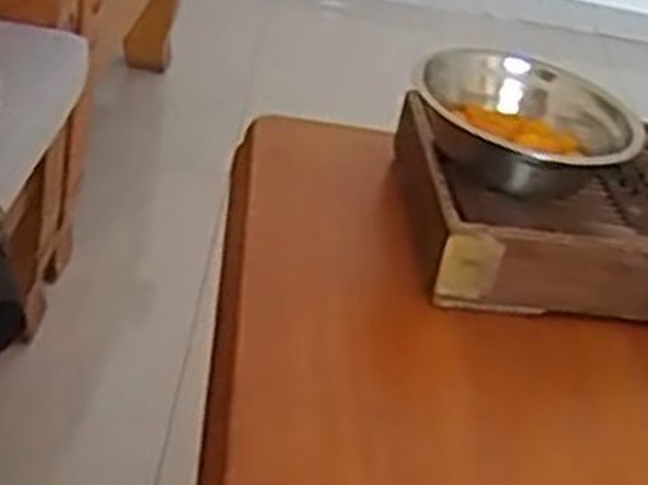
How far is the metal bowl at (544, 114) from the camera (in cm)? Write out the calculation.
Opposite edges: (418, 71), (641, 152)
True size: about 17.8 cm
Apparent size = sqrt((641 - 418)^2 + (152 - 71)^2) = 237 px
Focal length: about 1080 px
Distance = focal length * true size / apparent size = 1080 * 17.8 / 237 = 81.1 cm
